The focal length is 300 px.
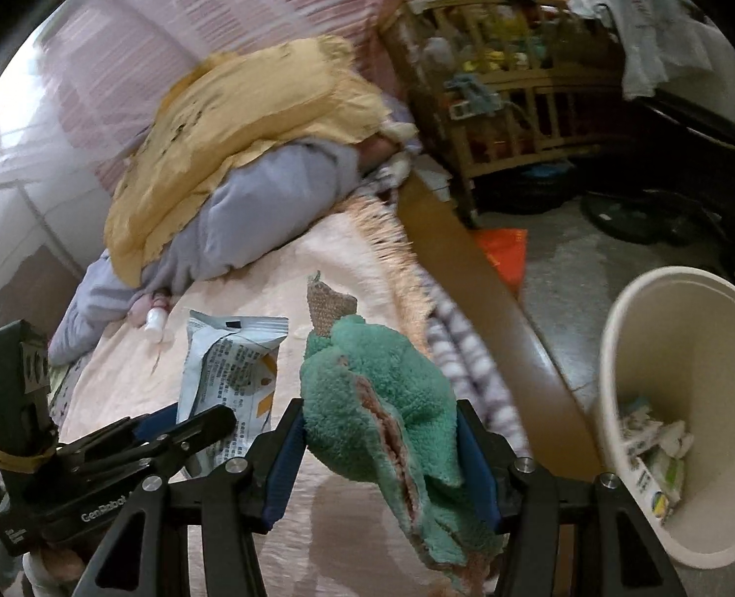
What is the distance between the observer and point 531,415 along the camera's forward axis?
16.6 cm

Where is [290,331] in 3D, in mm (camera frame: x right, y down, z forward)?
(-86, 36, 329)

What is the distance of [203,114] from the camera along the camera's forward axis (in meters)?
0.40

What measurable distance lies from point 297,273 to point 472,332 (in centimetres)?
25.5

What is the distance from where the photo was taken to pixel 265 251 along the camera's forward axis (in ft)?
1.46

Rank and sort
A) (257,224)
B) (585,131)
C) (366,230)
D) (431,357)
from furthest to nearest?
(585,131) > (257,224) > (366,230) > (431,357)

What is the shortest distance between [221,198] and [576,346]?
2.664 ft

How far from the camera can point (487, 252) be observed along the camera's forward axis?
787mm

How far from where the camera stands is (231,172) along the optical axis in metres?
0.38

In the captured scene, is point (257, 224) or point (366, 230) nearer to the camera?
point (366, 230)

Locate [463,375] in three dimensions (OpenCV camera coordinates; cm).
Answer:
(6.2, 4.9, 18.5)

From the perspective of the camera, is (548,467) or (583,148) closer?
(548,467)

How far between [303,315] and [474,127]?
33.62 inches

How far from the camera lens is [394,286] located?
0.927ft

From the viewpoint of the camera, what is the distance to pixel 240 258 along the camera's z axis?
0.42 m

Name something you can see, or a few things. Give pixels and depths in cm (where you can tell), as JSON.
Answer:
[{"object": "small white bottle", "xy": [155, 320], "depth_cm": 49.3}, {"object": "cream round plastic waste bin", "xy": [618, 354]}]

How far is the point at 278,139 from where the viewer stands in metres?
0.39

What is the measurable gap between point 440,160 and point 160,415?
1.24m
